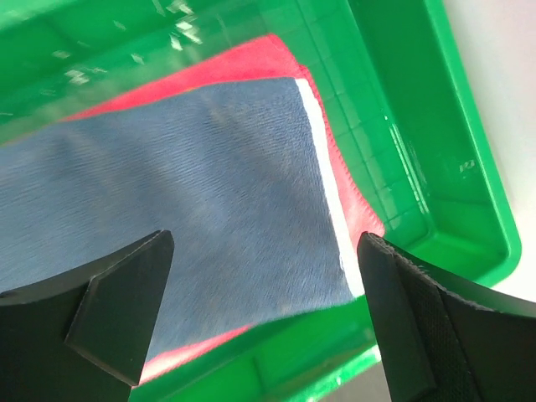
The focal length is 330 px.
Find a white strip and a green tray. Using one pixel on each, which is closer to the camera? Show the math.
White strip: at (348, 255), depth ≈ 18.8 cm
Green tray: at (382, 59), depth ≈ 23.0 cm
Depths: 18.8 < 23.0
Closer to the camera: white strip
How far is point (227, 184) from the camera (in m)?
0.187
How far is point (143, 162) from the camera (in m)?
0.180
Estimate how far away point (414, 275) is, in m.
0.096
